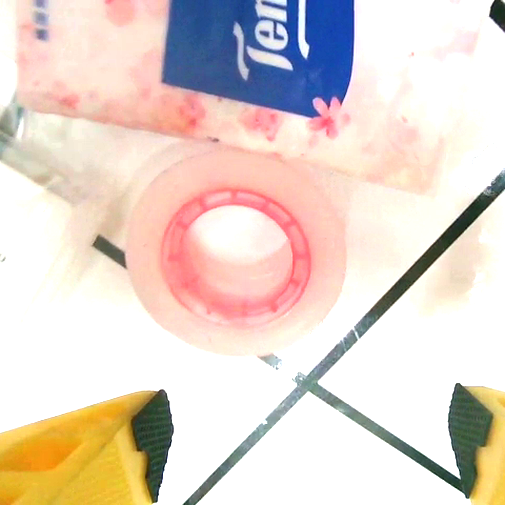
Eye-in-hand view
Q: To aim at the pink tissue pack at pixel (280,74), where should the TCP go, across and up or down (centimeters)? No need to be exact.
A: 1 cm left, 7 cm up
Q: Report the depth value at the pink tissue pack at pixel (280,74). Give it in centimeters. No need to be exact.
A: 7 cm
